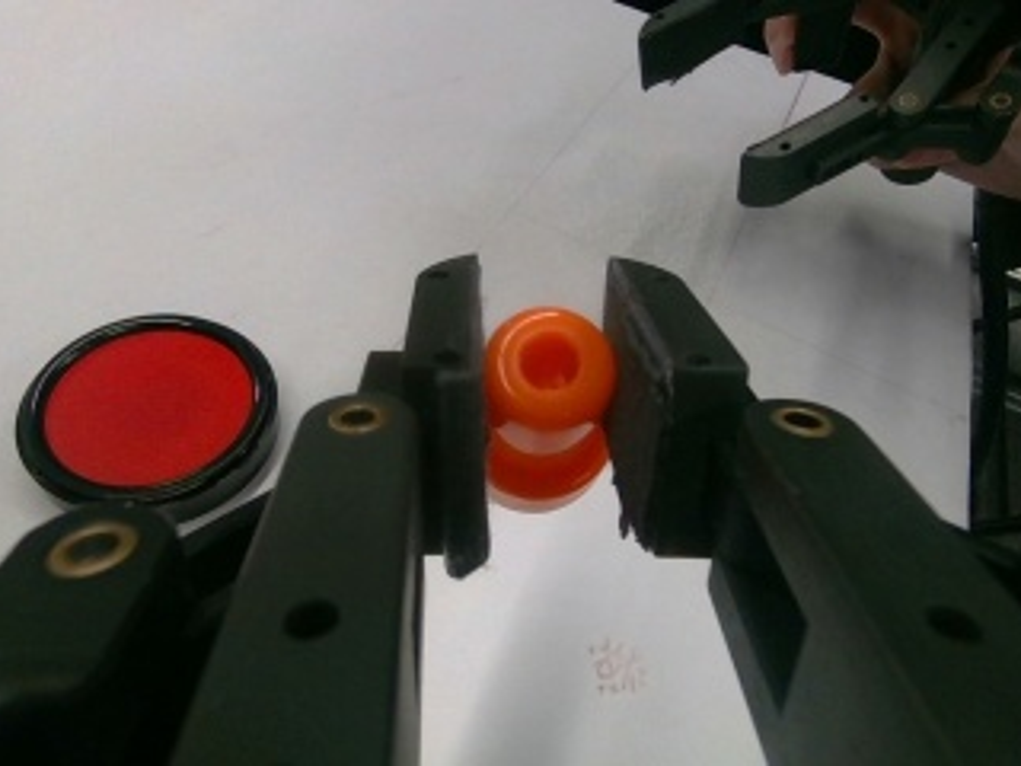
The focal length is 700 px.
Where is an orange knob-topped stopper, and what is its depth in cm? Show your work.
Location: (547, 352)
Edge pixels: (550, 311), (550, 509)
Span in the image = 509 - 311 = 198 px
True span ≈ 3.1 cm
Depth = focal length · true span / span in the image = 700 · 3.1 / 198 = 11.0 cm
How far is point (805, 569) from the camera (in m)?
0.062
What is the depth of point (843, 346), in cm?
28.0
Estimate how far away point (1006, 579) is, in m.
0.065
